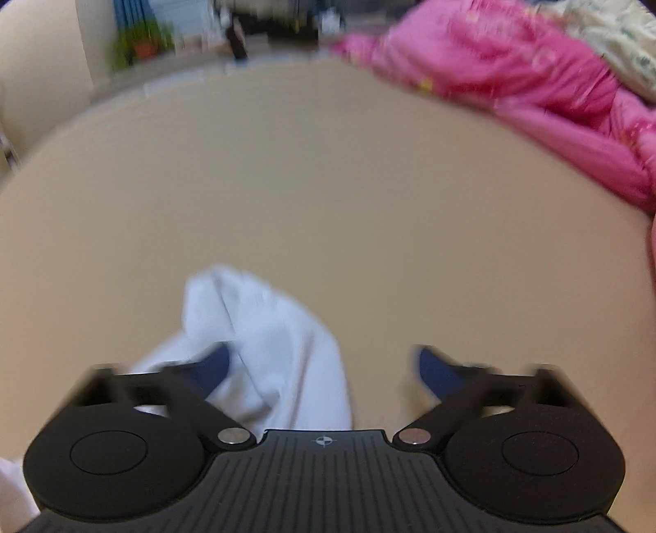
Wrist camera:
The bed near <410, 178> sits 315 millimetres from the camera.
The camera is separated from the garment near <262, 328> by 163 millimetres.
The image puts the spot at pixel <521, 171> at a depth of 344 millimetres.
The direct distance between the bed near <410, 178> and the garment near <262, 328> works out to 240 millimetres.
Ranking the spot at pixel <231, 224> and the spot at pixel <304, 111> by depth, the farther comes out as the spot at pixel <304, 111>.
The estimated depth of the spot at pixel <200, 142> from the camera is 394 millimetres.
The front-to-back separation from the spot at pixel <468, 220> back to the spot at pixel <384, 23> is 937 millimetres.
